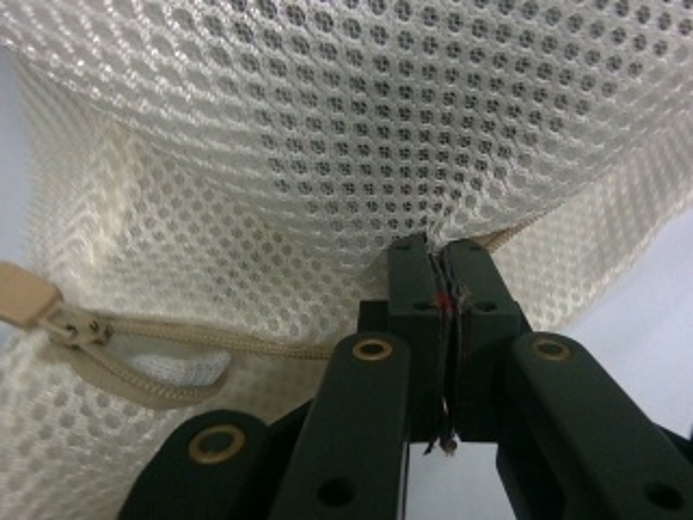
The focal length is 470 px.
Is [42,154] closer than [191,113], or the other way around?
[191,113]

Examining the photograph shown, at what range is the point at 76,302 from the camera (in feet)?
0.420

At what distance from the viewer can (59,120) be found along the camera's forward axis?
15.5cm

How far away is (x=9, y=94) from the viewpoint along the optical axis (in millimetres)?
174

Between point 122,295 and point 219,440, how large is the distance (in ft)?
0.272

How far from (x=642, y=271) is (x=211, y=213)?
13.3cm

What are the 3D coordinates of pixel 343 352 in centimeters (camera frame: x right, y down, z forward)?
(0.0, 1.4, 7.3)

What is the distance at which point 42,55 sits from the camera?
8.8 centimetres

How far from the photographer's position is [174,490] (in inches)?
2.07

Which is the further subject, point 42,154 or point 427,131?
point 42,154

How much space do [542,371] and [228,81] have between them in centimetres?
8.8

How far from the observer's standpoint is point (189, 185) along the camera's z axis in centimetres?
14.0

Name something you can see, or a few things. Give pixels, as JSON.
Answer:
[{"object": "mesh", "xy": [386, 120]}]

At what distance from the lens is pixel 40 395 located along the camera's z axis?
0.364ft

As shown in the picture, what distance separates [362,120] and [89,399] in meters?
0.091

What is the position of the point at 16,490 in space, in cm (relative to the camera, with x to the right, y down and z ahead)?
(-6.9, 4.9, 10.5)

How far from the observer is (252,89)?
4.25 inches
